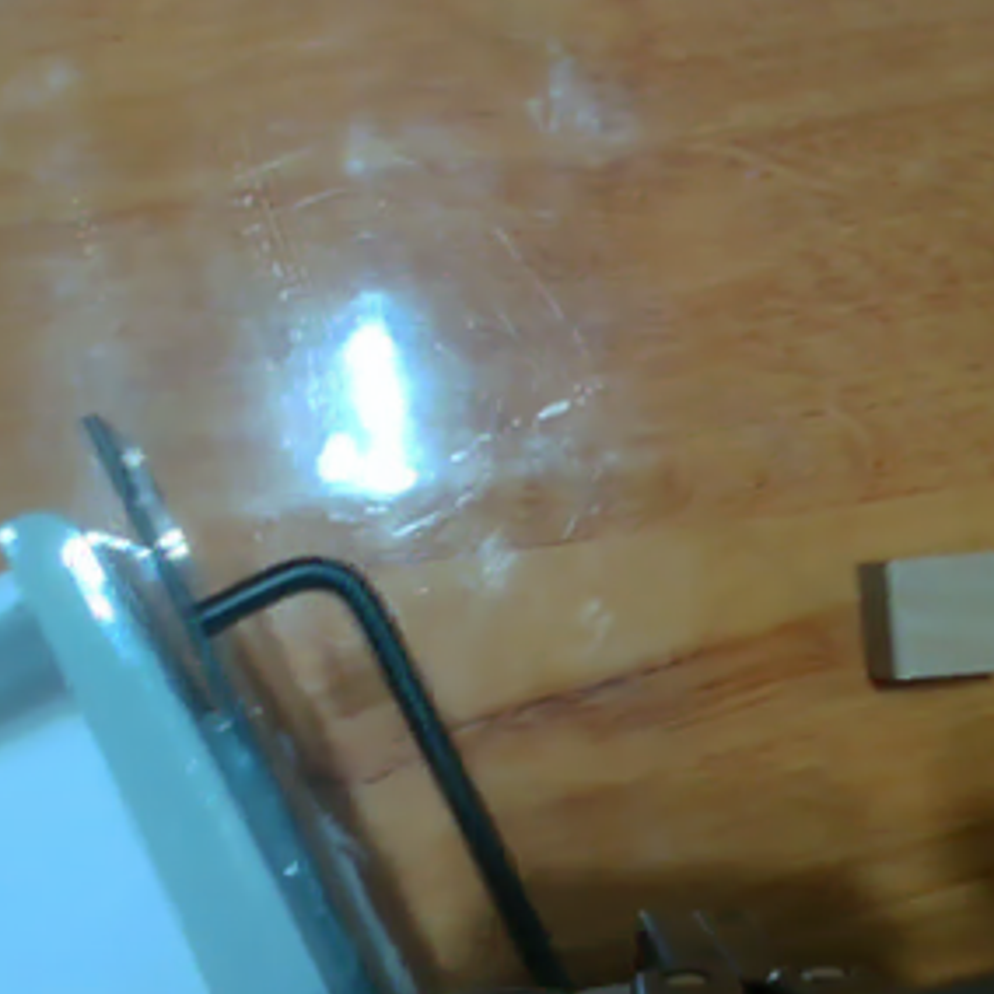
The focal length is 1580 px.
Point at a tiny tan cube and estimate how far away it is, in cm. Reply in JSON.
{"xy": [946, 596], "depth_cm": 38.8}
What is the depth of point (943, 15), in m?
0.418
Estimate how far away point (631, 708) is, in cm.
41.5
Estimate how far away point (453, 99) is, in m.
0.418
